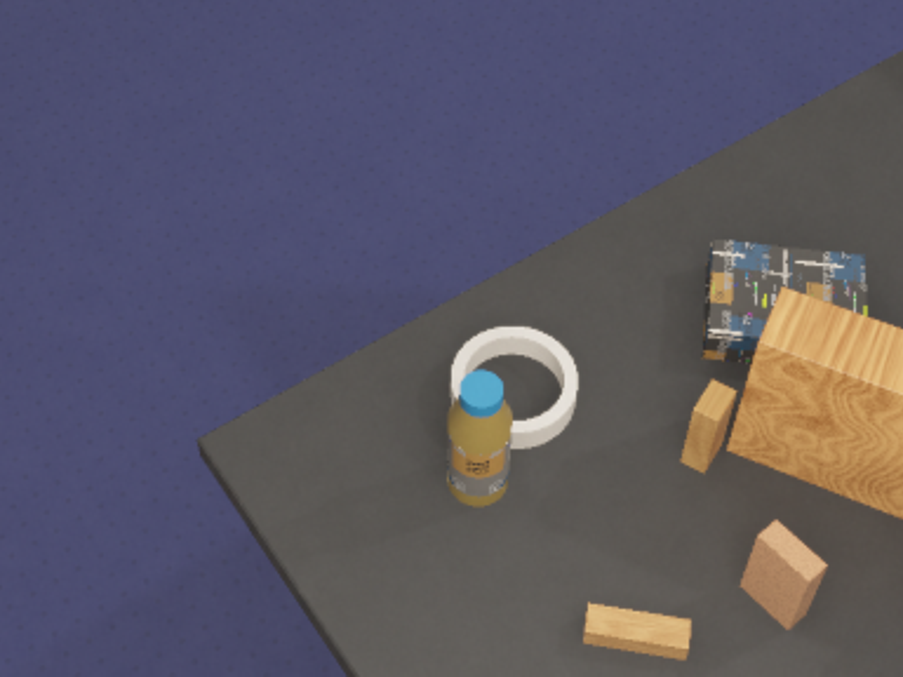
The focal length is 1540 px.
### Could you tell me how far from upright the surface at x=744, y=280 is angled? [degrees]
90

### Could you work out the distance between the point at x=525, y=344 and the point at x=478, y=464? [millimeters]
146

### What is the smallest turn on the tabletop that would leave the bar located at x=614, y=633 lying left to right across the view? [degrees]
9

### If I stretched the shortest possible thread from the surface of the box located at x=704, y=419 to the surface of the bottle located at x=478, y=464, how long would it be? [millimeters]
129

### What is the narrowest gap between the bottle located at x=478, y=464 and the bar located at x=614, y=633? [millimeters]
107

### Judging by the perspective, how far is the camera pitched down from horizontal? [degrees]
56

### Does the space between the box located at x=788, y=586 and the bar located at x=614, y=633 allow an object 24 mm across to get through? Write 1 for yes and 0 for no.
1

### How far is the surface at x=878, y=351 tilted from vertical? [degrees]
90

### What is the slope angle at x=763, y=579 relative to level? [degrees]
90

